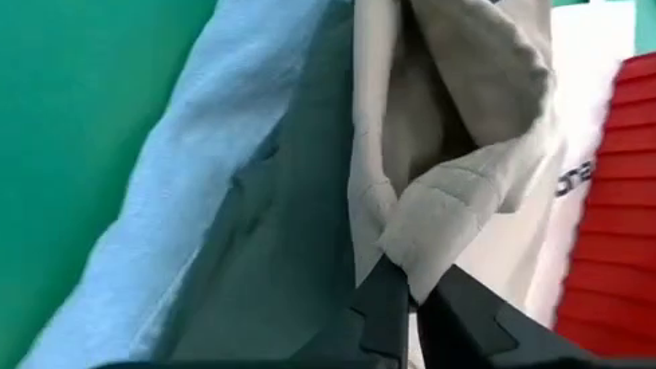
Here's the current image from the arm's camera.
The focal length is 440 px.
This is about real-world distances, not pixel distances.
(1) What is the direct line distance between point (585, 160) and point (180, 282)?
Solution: 45.5 cm
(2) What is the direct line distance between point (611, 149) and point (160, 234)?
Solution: 48.1 cm
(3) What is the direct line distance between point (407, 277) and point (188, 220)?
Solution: 14.9 cm
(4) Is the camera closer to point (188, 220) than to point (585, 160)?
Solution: Yes
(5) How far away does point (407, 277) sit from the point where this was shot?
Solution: 8.8 cm
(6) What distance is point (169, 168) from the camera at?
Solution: 21.2 cm
